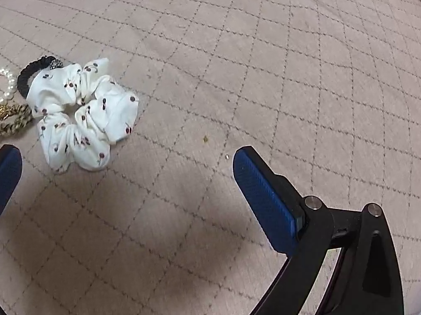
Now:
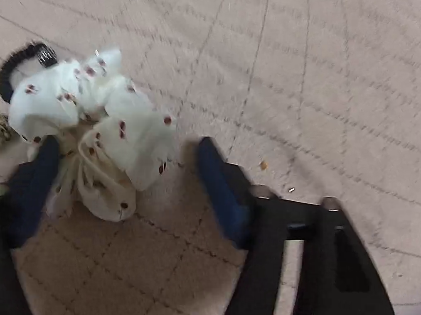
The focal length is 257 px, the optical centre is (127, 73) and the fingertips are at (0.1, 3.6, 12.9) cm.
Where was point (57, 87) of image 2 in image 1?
[64, 78]
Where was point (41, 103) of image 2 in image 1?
[52, 84]
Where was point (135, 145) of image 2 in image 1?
[110, 113]
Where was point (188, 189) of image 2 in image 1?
[151, 152]
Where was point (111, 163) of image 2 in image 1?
[94, 125]
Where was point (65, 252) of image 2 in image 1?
[60, 200]
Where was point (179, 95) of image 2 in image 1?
[148, 92]
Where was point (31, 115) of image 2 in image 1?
[44, 91]
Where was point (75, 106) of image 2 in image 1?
[75, 92]
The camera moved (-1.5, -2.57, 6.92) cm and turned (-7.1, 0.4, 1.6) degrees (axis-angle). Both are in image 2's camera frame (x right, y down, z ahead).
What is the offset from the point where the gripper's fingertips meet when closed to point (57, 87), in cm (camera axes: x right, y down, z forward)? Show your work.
Match in image 1: (64, 78)
Lens distortion: small
Corrected for the turn = (64, 78) rotated by (7.1, -0.4, -1.6) degrees = (61, 48)
Disparity in y = 48 − 87 = -39 px
Pixels from centre = 48 − 73 = -25 px
Depth = (focal length × move down − pixels from centre × move ahead) ÷ disparity = (257 × (-2.57) − (-25) × 6.92) ÷ (-39) = (-660.49 − (-173)) ÷ (-39) = -487.49 ÷ (-39) = 12.5 cm
Right of the camera = (x − centre x) × depth ÷ focal length = (57 − 127) × 12.5 ÷ 257 = -3.4 cm
Down from the camera = (y − centre y) × depth ÷ focal length = (87 − 73) × 12.5 ÷ 257 = 0.7 cm
Offset = (right, down, depth) − fingertips = (-3.4, 0.7, 12.5) − (0.1, 3.6, 12.9) = (-3.5, -2.9, -0.4) cm
Between the fingers? no
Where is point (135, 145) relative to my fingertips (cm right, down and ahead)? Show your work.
Match in image 1: (110, 113)
Lens distortion: small
Corrected for the turn = (110, 113) rotated by (7.1, -0.4, -1.6) degrees = (109, 81)
Disparity in y = 81 − 145 = -64 px
Pixels from centre = 81 − 73 = 8 px
Depth = (focal length × move down − pixels from centre × move ahead) ÷ disparity = (257 × (-2.57) − 8 × 6.92) ÷ (-64) = (-660.49 − 55.36) ÷ (-64) = -715.85 ÷ (-64) = 11.2 cm
Right of the camera = (x − centre x) × depth ÷ focal length = (135 − 127) × 11.2 ÷ 257 = 0.3 cm
Down from the camera = (y − centre y) × depth ÷ focal length = (145 − 73) × 11.2 ÷ 257 = 3.1 cm
Offset = (right, down, depth) − fingertips = (0.3, 3.1, 11.2) − (0.1, 3.6, 12.9) = (0.2, -0.5, -1.7) cm
Between the fingers? yes
